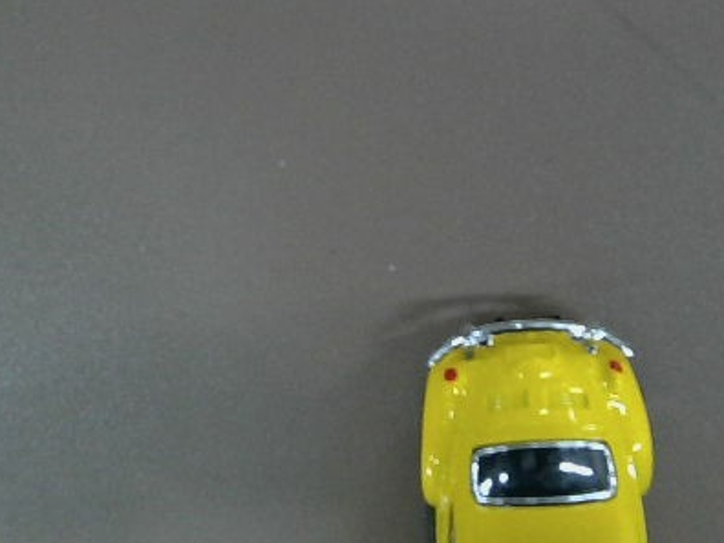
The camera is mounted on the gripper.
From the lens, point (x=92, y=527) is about 19.9 cm away.
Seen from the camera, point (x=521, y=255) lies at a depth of 17.4 cm.
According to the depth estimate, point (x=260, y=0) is 17.1 cm from the camera.
